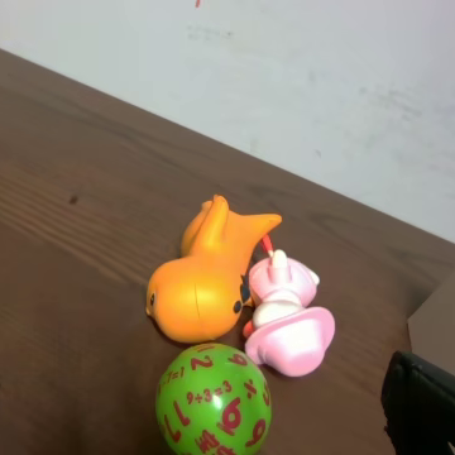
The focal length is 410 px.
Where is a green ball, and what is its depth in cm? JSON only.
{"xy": [214, 410], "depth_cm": 21.0}
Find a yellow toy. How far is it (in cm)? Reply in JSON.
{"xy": [197, 297], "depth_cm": 27.4}
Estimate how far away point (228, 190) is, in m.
0.51
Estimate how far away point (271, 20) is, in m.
0.52
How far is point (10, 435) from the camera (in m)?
0.23
